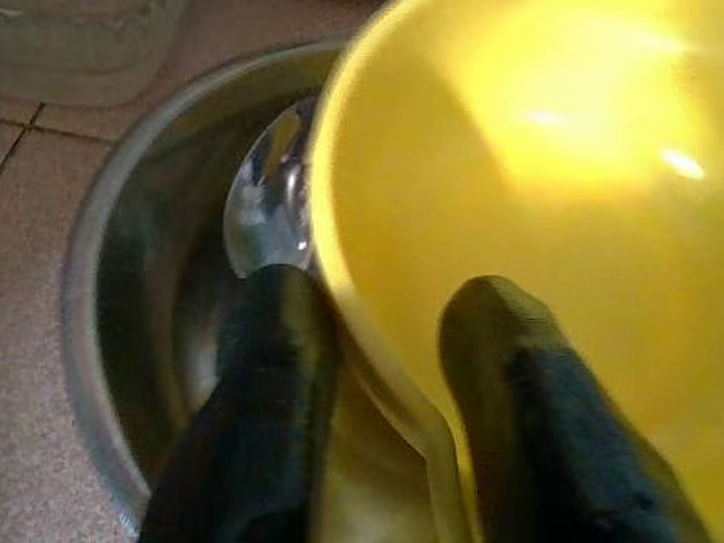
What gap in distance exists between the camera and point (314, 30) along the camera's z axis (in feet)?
0.709

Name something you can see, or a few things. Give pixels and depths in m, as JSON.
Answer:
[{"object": "metal spoon", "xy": [266, 205], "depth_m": 0.129}, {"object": "shallow round stainless-steel dish", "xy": [113, 306], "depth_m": 0.143}]

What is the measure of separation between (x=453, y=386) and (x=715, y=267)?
0.090m

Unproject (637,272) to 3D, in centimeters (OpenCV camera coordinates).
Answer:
(6.7, 0.0, 15.3)

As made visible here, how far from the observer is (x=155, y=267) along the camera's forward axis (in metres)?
0.149

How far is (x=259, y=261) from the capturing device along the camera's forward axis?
128mm

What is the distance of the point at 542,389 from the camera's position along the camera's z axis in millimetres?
68

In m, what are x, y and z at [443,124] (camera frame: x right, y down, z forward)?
(0.019, -0.034, 0.146)

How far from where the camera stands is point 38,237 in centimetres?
15.4

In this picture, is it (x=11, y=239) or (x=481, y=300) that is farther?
(x=11, y=239)

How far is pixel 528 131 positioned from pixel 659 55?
0.033 m

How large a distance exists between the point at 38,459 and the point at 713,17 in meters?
0.171

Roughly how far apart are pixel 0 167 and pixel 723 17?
0.180 m

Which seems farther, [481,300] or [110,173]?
[110,173]

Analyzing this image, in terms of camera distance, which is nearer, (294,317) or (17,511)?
(294,317)

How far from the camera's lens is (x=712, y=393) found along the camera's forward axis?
0.137m

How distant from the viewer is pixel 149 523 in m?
0.061

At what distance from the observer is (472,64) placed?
0.467 ft
